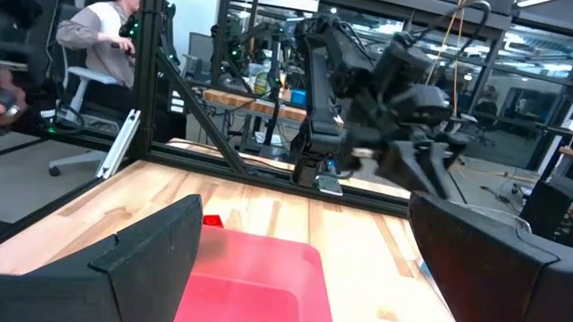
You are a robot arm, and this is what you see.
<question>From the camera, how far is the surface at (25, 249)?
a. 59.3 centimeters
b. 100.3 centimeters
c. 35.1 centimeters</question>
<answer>c. 35.1 centimeters</answer>
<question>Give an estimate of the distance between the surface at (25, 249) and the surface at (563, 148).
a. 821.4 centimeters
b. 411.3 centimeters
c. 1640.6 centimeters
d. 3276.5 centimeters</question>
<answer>b. 411.3 centimeters</answer>
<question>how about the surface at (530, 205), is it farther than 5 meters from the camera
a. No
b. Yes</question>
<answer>a. No</answer>
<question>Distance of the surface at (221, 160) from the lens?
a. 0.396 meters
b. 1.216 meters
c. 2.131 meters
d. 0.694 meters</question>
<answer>d. 0.694 meters</answer>
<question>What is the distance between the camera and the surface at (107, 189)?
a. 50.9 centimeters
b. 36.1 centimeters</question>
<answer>a. 50.9 centimeters</answer>
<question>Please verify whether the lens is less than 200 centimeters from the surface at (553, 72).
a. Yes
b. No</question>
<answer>b. No</answer>
